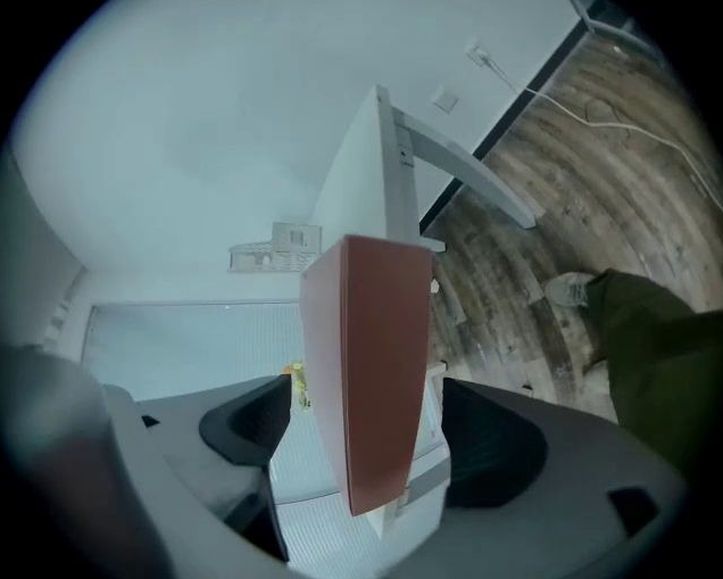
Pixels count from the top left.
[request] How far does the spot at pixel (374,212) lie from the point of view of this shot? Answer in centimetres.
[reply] 18.3
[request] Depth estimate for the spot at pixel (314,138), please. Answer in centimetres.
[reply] 50.0
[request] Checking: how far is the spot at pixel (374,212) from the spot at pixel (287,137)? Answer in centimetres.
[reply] 61.8
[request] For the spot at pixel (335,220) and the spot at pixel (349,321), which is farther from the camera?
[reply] spot at pixel (335,220)
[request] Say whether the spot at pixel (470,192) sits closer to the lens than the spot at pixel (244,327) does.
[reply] Yep.
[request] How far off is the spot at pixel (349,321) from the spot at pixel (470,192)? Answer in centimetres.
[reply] 99.6
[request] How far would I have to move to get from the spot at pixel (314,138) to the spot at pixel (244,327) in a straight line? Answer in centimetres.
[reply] 96.4
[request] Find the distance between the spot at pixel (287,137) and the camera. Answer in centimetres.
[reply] 47.2
